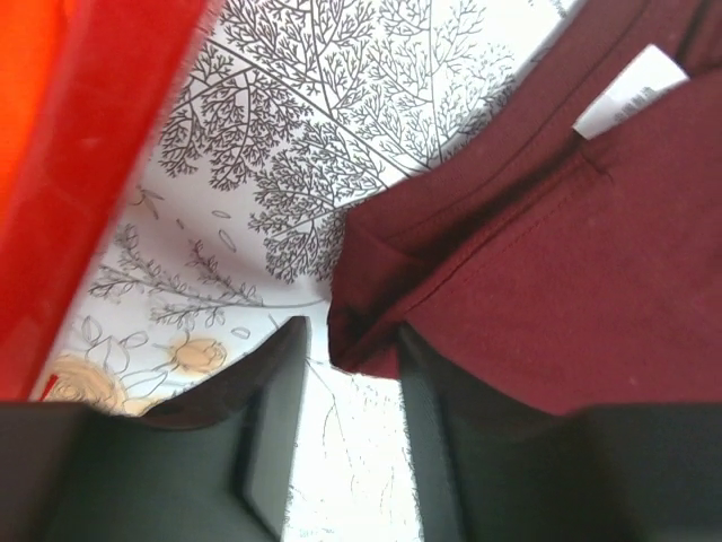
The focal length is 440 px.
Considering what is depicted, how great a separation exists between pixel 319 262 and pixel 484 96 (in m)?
0.077

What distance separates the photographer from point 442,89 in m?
0.135

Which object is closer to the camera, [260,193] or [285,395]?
[285,395]

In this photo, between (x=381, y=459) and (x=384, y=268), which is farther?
(x=381, y=459)

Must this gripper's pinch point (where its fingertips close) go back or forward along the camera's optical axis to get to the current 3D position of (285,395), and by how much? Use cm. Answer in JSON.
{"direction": "back", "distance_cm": 5.1}

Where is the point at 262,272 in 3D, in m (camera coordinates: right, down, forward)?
(-0.032, -0.001, 0.160)

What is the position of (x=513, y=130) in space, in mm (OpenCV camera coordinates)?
(51, -46, 139)

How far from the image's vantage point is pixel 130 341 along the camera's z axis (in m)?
0.168

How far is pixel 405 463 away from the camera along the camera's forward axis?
0.102m

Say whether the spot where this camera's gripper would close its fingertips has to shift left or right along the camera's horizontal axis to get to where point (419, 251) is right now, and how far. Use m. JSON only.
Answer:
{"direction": "right", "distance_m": 0.025}

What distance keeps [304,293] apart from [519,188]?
0.275 feet

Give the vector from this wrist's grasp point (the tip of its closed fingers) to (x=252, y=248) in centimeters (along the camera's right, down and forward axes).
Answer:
(-3.4, -2.7, 0.6)

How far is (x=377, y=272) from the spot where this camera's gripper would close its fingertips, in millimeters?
22

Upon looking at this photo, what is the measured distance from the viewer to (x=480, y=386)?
8.8 cm

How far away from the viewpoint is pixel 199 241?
152 mm

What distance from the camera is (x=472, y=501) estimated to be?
58 millimetres

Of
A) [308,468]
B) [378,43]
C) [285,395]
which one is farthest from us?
[308,468]

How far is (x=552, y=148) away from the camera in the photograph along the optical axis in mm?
142

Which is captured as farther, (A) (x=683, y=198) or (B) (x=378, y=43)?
(A) (x=683, y=198)

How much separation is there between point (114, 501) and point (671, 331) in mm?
212

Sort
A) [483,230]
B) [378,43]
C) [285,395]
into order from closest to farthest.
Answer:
[285,395] < [378,43] < [483,230]

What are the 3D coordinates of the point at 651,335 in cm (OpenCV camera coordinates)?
(12.5, 2.5, 18.2)

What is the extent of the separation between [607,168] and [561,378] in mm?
92

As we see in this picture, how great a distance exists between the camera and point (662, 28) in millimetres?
128

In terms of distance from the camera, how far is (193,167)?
14.0 cm

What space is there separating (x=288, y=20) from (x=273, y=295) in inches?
3.53

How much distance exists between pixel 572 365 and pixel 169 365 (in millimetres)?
166
